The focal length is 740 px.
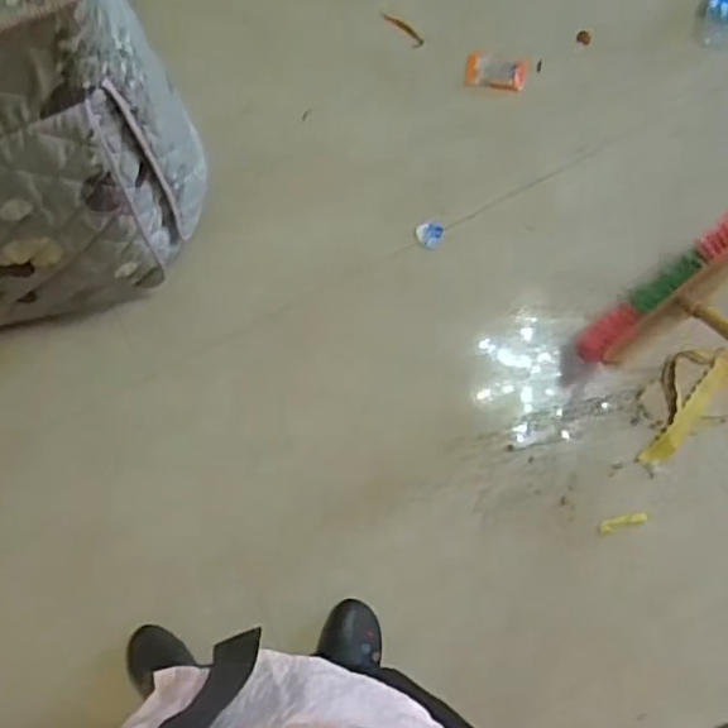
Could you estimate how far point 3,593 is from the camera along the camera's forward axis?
1.370m

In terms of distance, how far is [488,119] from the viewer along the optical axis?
1.483m

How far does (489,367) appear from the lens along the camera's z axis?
139.6 cm

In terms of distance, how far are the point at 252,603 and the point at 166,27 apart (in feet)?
3.513

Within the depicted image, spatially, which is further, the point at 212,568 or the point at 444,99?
the point at 444,99

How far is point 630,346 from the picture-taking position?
48.46 inches

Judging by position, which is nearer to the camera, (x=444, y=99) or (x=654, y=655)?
(x=654, y=655)

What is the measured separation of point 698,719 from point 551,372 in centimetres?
65.4

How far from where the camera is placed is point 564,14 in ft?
4.806

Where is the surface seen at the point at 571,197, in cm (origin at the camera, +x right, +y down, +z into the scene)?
(39.5, -31.5, 140.2)

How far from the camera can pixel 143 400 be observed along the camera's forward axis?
1.360 m

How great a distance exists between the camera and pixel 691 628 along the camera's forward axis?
1.301 meters

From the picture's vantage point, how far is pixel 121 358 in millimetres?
1360

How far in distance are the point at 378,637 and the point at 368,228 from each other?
0.737 metres

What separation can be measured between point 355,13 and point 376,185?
1.111 feet

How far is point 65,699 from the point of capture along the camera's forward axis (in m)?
1.334

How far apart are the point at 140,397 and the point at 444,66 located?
86.9 centimetres

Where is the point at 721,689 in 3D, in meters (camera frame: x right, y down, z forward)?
(0.625, 0.570, 1.293)

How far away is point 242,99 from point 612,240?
750 millimetres

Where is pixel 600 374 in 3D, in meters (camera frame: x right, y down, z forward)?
(0.448, 0.020, 1.398)
